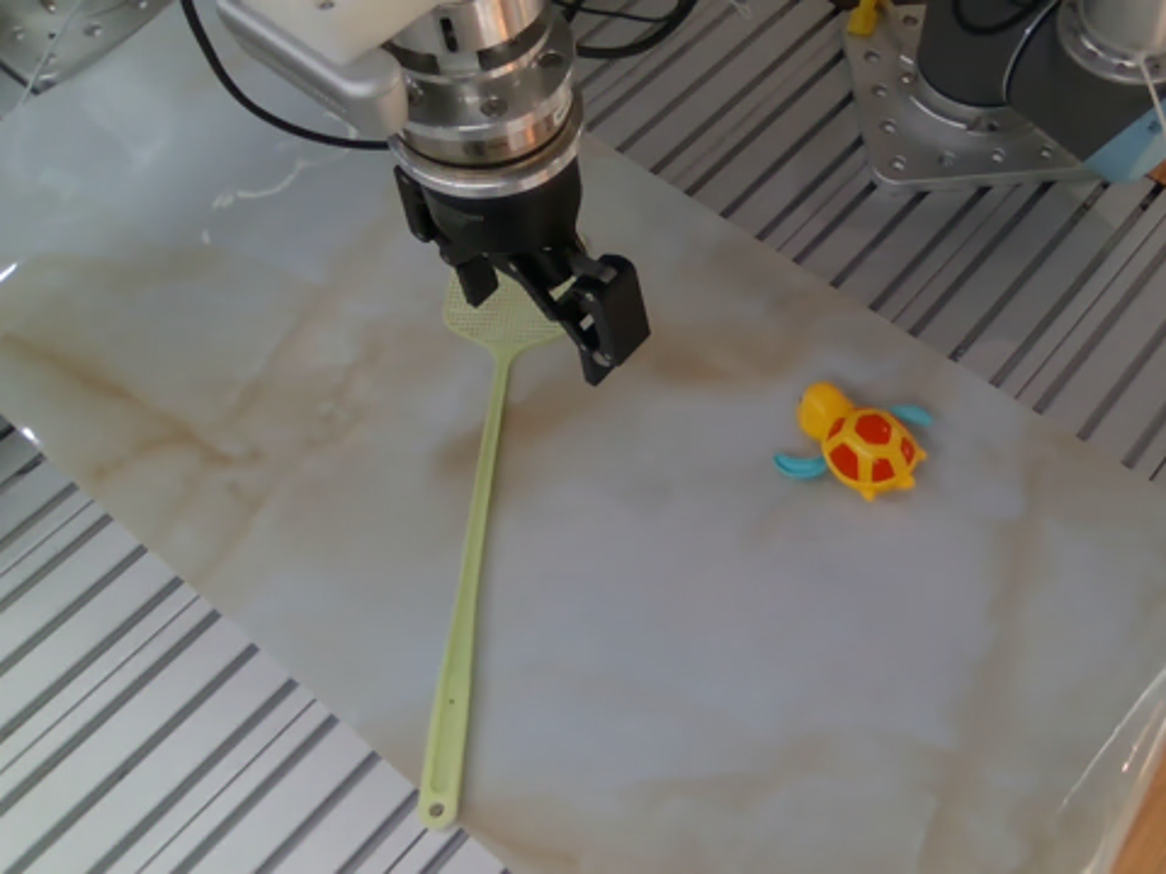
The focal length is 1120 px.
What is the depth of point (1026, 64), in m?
0.902
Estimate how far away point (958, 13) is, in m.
0.925
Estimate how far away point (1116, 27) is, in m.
0.803
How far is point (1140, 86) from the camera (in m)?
0.831
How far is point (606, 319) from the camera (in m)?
0.553
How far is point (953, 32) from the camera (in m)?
0.942
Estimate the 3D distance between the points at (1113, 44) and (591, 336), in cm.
47.7
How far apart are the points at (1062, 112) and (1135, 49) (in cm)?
9.0
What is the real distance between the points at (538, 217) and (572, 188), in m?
0.024
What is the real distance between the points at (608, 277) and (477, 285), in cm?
14.0
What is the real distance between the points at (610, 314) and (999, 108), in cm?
57.5
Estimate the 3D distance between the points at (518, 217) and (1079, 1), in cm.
51.6
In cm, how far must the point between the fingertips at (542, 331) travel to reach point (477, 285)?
4.6
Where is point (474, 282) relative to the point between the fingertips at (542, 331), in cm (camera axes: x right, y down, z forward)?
-3.8, -2.8, -0.4
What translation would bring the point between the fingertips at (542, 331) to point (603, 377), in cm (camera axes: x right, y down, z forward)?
3.9, 2.8, -2.8
